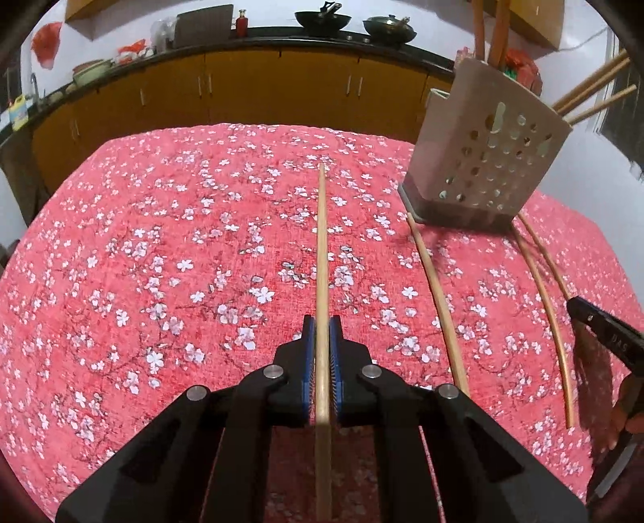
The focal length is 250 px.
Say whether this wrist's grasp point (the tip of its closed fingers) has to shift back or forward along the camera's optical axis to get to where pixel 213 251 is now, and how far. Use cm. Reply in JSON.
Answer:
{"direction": "forward", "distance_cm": 2.2}

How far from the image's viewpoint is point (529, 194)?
0.174 m

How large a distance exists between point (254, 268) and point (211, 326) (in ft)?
0.147

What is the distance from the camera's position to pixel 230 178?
0.207 meters

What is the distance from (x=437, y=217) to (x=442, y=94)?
4.14 inches

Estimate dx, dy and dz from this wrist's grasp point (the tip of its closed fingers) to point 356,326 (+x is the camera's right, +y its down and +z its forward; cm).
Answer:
(2.0, 0.1, 0.3)

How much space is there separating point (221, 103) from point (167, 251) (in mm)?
1253

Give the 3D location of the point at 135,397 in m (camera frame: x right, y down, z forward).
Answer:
(-0.096, 0.070, 0.087)

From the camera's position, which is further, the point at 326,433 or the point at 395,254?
the point at 395,254

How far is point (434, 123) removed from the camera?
0.508ft

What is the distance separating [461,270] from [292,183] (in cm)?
15.8

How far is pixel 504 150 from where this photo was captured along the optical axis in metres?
0.139

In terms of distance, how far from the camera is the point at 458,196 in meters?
0.182

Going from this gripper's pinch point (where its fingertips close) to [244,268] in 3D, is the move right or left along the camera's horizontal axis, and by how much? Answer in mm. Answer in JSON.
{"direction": "left", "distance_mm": 47}

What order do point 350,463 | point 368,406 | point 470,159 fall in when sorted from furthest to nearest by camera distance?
point 470,159 → point 350,463 → point 368,406

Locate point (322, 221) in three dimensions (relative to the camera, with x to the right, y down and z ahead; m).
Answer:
(0.001, -0.028, 0.178)

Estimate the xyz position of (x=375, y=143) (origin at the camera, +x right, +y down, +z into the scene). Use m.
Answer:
(0.070, -0.153, 0.291)

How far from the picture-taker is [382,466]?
0.041m

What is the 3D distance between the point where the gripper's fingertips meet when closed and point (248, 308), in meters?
0.041

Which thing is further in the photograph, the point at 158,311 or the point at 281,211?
the point at 281,211

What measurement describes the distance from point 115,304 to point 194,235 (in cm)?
7.5

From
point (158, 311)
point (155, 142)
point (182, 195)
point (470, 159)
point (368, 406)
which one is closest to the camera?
point (368, 406)

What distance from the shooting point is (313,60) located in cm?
89.3

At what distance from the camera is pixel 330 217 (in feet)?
0.615

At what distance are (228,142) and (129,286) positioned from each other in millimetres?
202

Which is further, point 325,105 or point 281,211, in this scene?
point 325,105

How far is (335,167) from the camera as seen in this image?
23.7 centimetres
